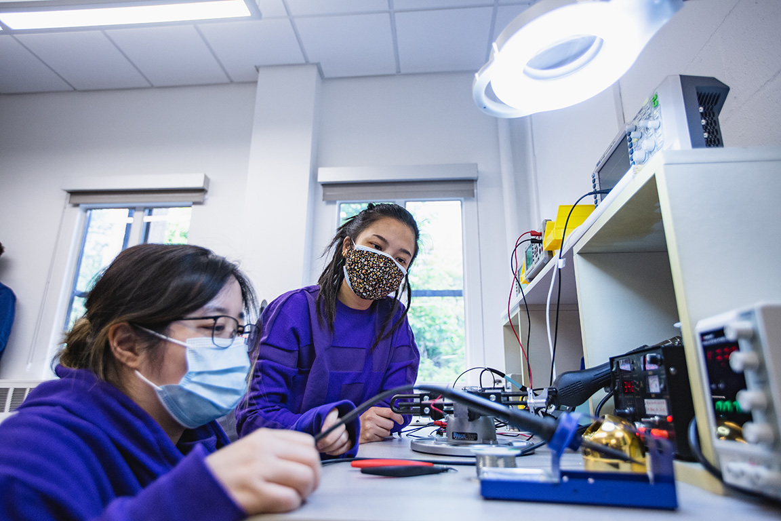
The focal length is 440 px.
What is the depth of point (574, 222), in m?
1.21
